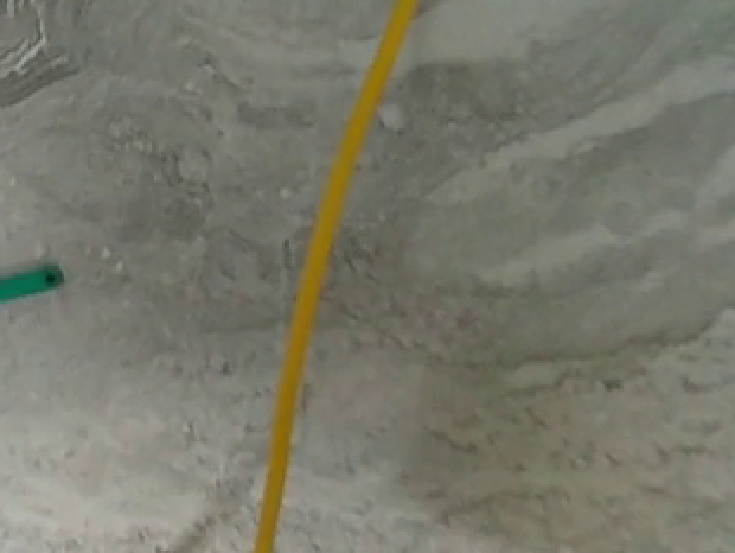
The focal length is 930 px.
### is the spot at pixel (x=302, y=478) closer than 50 millimeters to the camera
no

### distance camera the spot at pixel (x=86, y=67)
105 millimeters

### Give me the depth of the spot at pixel (x=714, y=376).
93 millimeters

